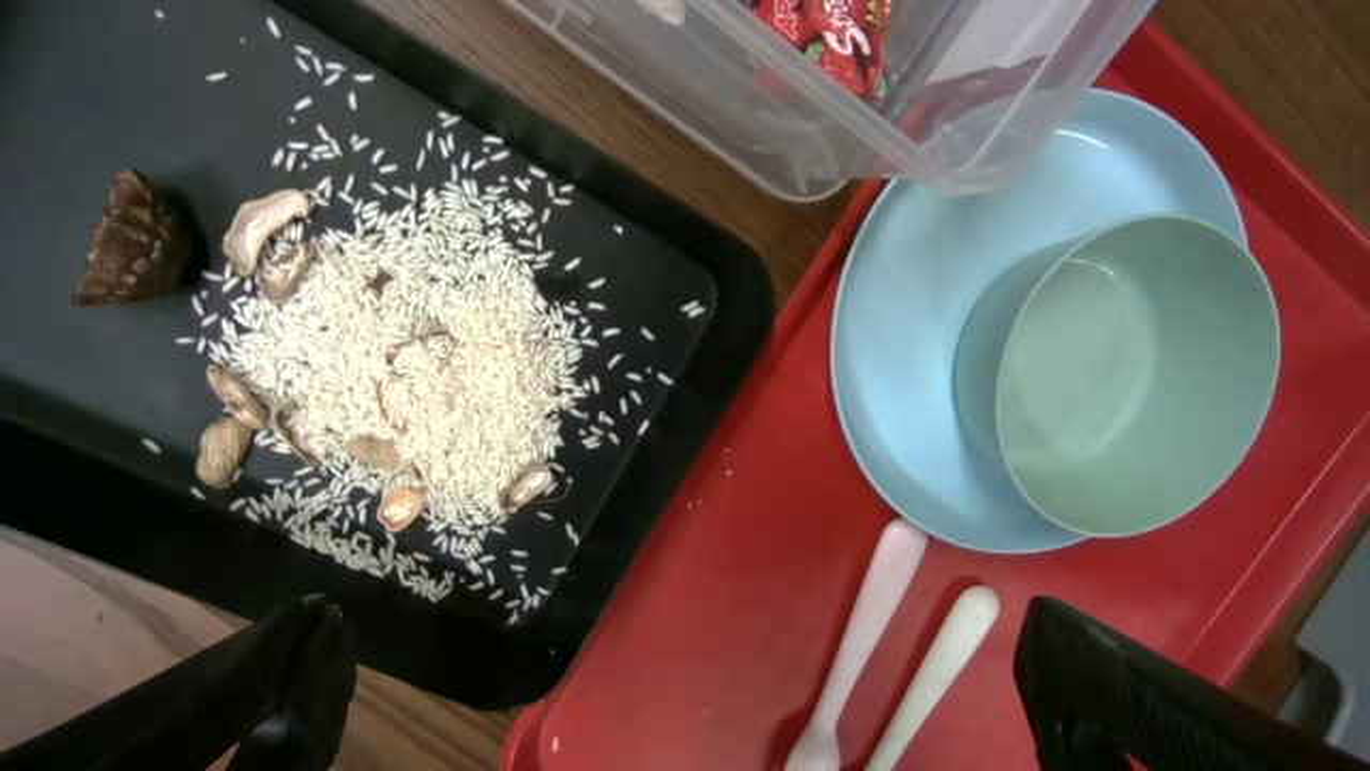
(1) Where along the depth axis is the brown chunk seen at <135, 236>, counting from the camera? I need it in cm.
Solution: 20.7 cm.
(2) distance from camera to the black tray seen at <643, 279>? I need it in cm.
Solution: 26.1 cm.
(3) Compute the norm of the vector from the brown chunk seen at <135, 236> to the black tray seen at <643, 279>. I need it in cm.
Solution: 15.9 cm.
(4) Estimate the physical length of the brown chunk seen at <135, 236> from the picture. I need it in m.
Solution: 0.036 m.
